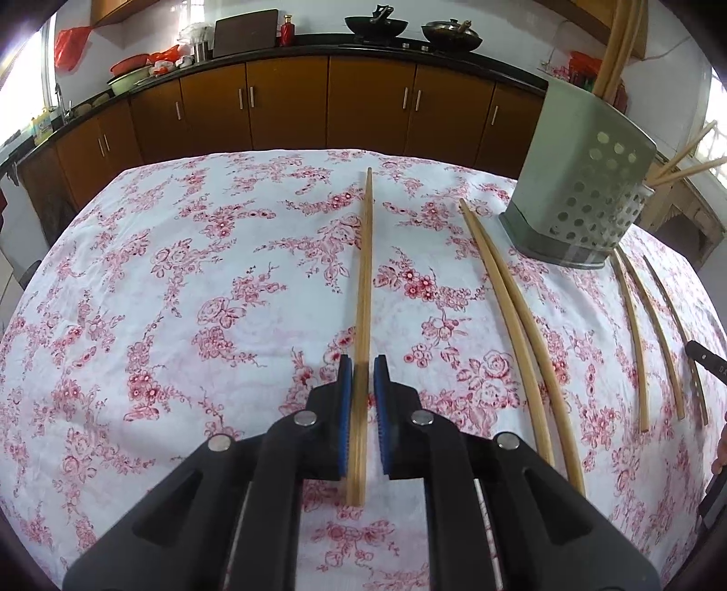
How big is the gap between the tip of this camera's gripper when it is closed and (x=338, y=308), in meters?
0.038

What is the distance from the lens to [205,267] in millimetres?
163

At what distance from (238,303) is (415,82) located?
126.4 cm

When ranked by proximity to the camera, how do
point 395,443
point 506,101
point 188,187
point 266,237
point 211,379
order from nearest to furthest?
point 395,443
point 211,379
point 266,237
point 188,187
point 506,101

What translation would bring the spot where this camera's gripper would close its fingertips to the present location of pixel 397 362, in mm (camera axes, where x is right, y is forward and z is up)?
(18, 4, 3)

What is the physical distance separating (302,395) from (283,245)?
104mm

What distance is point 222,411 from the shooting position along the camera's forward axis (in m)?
0.108

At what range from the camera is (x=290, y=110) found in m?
1.045

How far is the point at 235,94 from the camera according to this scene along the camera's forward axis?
94.5cm

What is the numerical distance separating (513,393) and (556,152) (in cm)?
16.6

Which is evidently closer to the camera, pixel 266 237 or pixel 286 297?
pixel 286 297

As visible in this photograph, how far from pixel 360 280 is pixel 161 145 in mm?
1670

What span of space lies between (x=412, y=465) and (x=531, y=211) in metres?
0.204

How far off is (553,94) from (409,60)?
3.697 ft

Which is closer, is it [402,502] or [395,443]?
[395,443]

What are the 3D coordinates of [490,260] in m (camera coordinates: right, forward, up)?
(0.092, 0.184, 0.026)

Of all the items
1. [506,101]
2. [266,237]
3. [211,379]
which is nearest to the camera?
[211,379]

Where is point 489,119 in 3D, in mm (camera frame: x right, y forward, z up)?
(605, 1037, 847)

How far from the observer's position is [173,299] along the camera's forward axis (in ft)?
0.472

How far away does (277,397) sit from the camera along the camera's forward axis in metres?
0.117

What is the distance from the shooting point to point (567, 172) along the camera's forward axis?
14.1 cm

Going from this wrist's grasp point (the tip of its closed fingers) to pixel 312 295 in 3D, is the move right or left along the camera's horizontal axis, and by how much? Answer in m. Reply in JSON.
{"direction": "left", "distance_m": 0.028}

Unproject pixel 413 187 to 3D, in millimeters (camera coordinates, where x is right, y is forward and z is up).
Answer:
(47, 244, 102)

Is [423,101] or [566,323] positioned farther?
[423,101]

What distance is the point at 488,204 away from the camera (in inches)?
9.44

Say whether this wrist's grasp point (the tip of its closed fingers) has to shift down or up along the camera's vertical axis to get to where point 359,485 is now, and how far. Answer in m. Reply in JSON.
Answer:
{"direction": "down", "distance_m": 0.042}

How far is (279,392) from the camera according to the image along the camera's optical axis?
119 millimetres
